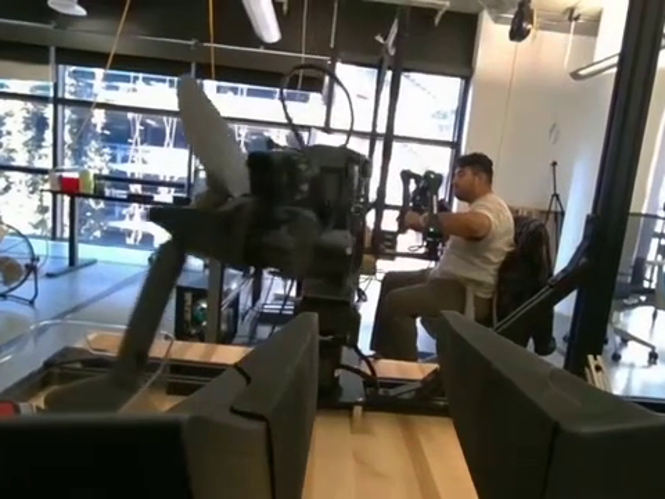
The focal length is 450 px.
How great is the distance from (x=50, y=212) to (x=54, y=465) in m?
4.88

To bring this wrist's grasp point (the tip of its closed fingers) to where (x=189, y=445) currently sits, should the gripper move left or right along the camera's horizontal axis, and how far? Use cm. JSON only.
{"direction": "left", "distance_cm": 2.3}

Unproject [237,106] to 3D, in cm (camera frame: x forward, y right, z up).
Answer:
(417.0, -87.7, 132.5)

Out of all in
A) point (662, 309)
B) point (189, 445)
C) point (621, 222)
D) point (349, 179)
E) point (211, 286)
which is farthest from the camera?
point (662, 309)

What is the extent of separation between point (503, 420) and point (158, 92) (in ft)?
14.93

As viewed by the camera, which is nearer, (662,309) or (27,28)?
(662,309)

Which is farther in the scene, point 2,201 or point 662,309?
point 2,201

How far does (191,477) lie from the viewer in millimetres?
36

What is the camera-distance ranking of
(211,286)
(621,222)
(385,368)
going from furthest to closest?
(211,286)
(385,368)
(621,222)

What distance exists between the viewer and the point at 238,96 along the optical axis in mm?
4148

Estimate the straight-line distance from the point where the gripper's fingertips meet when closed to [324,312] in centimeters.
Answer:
48.0

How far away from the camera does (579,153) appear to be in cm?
376.0

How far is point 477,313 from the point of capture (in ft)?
7.36

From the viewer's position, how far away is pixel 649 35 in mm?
541

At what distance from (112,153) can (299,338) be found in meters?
4.60

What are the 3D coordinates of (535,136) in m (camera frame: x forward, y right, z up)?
(3.790, 1.732, 0.963)

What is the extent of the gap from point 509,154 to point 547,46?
0.94 m

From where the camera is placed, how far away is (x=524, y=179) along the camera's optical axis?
12.527 feet

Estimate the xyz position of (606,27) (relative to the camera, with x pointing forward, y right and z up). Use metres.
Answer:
(3.628, 2.251, 1.830)

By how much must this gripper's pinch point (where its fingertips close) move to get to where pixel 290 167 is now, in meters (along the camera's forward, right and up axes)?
(0.296, -0.050, 0.094)

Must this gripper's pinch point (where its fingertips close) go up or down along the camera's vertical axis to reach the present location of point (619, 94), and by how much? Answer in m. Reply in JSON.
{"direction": "up", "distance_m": 0.216}

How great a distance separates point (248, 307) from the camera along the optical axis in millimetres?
2789

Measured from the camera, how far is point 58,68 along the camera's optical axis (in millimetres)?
4051

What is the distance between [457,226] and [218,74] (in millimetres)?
3044

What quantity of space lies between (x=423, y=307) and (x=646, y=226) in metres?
2.58

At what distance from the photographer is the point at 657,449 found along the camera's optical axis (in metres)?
0.04
